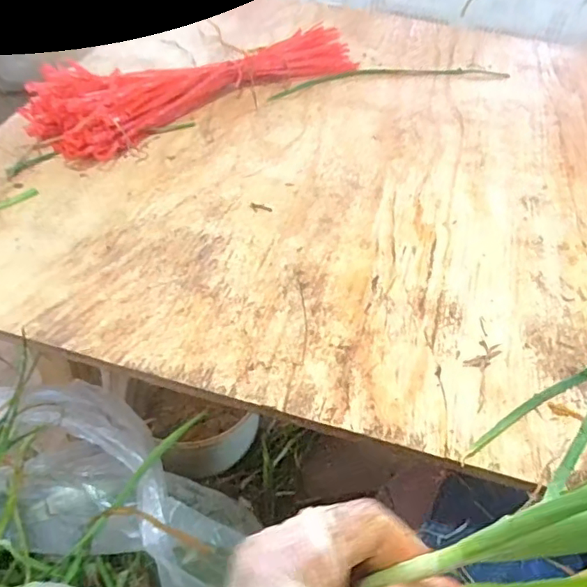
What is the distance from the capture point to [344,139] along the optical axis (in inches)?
19.87

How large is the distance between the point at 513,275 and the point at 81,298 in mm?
317

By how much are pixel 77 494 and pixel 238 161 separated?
299 millimetres

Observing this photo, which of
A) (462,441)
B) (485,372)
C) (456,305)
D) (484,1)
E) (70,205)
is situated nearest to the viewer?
(462,441)

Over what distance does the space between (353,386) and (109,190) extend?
0.258 metres

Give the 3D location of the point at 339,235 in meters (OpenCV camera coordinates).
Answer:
(0.036, -0.046, 0.419)

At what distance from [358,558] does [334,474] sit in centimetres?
66.6

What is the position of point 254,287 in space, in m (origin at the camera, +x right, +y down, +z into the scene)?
(-0.028, -0.004, 0.379)

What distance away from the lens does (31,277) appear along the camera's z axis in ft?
1.221

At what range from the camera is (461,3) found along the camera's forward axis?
105.9 centimetres

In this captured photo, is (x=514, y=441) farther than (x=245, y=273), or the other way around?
(x=245, y=273)

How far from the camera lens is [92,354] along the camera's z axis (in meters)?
0.333

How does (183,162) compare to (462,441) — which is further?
(183,162)

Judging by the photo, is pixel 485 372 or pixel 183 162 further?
pixel 183 162

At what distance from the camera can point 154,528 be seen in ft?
1.140

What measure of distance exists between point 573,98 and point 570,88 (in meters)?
0.022

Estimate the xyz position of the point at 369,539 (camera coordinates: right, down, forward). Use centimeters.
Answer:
(2.6, 8.3, 17.9)

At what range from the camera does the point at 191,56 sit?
58.6 centimetres

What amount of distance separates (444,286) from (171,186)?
0.769ft

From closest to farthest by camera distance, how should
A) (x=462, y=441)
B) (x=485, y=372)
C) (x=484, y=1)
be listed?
(x=462, y=441), (x=485, y=372), (x=484, y=1)

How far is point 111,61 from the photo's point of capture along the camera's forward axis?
56.7 centimetres

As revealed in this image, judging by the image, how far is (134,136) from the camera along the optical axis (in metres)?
0.476

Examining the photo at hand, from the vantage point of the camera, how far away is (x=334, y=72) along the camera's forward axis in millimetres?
585
